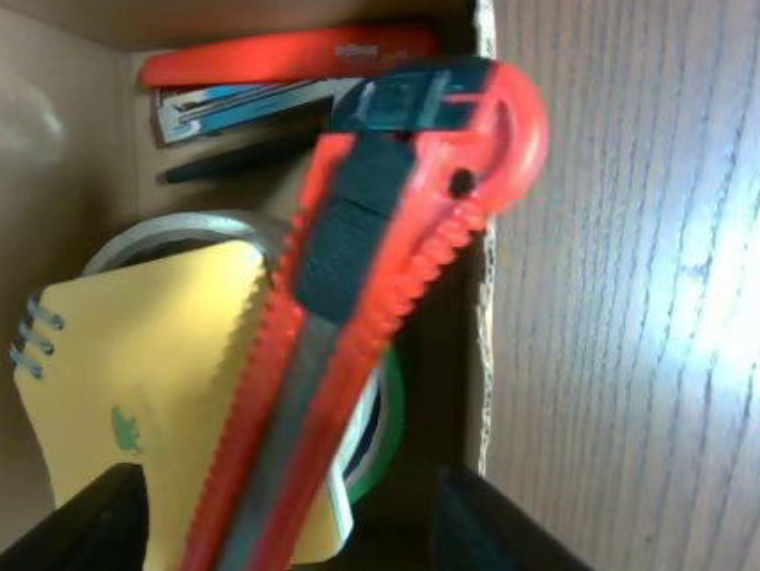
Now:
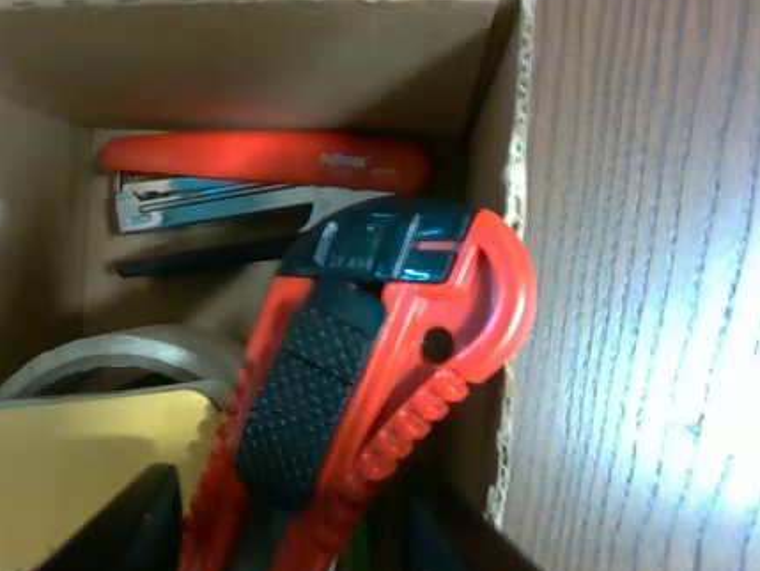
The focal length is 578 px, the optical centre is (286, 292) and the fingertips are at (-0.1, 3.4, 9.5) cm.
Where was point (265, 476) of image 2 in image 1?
[321, 300]
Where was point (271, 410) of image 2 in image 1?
[324, 245]
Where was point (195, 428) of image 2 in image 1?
[253, 281]
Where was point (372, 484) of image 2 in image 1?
[409, 301]
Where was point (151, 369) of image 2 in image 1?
[205, 239]
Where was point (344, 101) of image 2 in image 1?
out of view
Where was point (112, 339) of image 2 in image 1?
[169, 218]
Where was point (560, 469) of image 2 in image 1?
[578, 319]
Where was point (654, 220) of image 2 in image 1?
[659, 77]
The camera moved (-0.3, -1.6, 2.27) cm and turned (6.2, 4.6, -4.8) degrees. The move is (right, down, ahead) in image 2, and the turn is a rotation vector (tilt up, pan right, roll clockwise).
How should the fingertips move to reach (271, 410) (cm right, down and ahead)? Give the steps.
In image 1: (324, 245)
Lens distortion: small
With the camera's turn undone = (324, 245) rotated by (-6.2, -4.6, 4.8) degrees = (279, 309)
Disparity in y = 309 - 410 = -101 px
Pixels from centre = 309 - 292 = 17 px
Depth = (focal length × move down - pixels from centre × move ahead) / disparity = (578 × (-1.6) - 17 × 2.27) / (-101) = (-924.8 - 38.59) / (-101) = -963.39 / (-101) = 9.5 cm
Right of the camera = (x - centre x) × depth / focal length = (271 - 286) × 9.5 / 578 = -0.2 cm
Down from the camera = (y - centre y) × depth / focal length = (410 - 292) × 9.5 / 578 = 1.9 cm
Offset = (right, down, depth) - fingertips = (-0.2, 1.9, 9.5) - (-0.1, 3.4, 9.5) = (-0.1, -1.5, 0.0) cm
Between the fingers? maybe
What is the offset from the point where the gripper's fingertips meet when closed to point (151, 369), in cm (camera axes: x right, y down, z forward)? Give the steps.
In image 1: (205, 239)
Lens distortion: small
With the camera's turn undone = (205, 239) rotated by (-6.2, -4.6, 4.8) degrees = (160, 293)
Disparity in y = 293 - 369 = -76 px
Pixels from centre = 293 - 292 = 1 px
Depth = (focal length × move down - pixels from centre × move ahead) / disparity = (578 × (-1.6) - 1 × 2.27) / (-76) = (-924.8 - 2.27) / (-76) = -927.07 / (-76) = 12.2 cm
Right of the camera = (x - centre x) × depth / focal length = (151 - 286) × 12.2 / 578 = -2.8 cm
Down from the camera = (y - centre y) × depth / focal length = (369 - 292) × 12.2 / 578 = 1.6 cm
Offset = (right, down, depth) - fingertips = (-2.8, 1.6, 12.2) - (-0.1, 3.4, 9.5) = (-2.7, -1.8, 2.7) cm
Between the fingers? no
